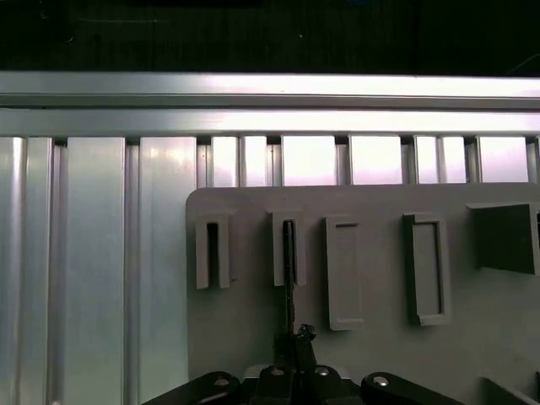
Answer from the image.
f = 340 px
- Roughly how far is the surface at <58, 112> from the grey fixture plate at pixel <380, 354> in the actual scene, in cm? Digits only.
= 22.2
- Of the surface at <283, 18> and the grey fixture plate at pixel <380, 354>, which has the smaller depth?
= grey fixture plate at pixel <380, 354>
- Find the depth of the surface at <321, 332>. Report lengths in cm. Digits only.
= 18.0
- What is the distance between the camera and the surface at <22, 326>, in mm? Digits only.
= 177
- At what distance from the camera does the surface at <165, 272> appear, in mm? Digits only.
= 182
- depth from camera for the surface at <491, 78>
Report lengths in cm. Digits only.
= 20.3
